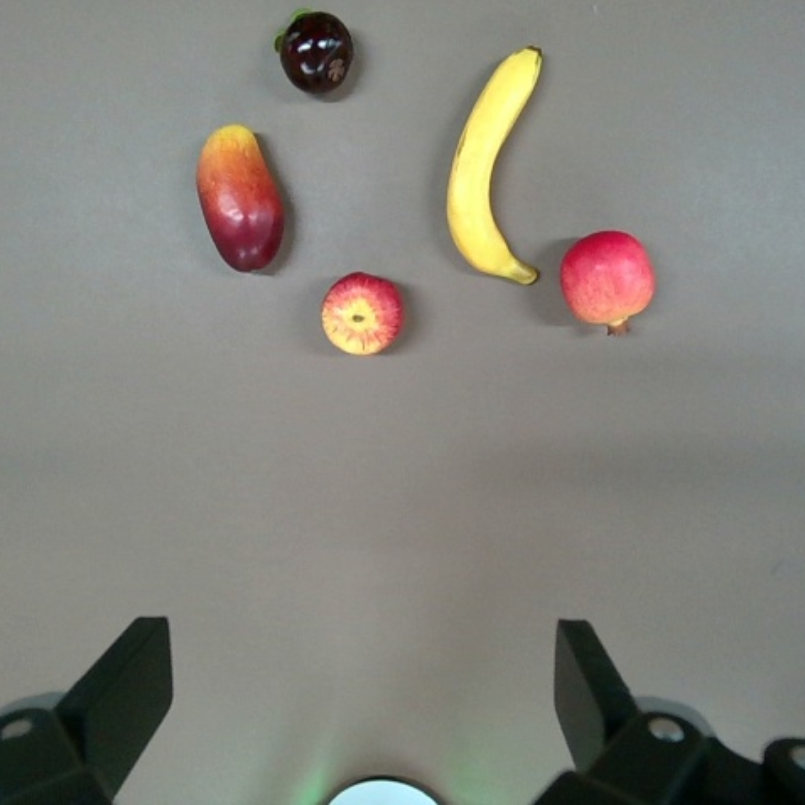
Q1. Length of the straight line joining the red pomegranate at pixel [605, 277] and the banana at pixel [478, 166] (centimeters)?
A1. 14.0 centimeters.

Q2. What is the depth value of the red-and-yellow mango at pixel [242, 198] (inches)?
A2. 21.3 inches.

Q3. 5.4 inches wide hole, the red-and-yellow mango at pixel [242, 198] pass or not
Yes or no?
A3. Yes.

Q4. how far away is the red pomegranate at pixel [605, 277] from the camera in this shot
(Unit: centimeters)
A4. 52.3 centimeters.

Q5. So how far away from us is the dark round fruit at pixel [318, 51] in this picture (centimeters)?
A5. 52.0 centimeters.

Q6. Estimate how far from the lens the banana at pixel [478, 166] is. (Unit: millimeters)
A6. 543 millimeters.

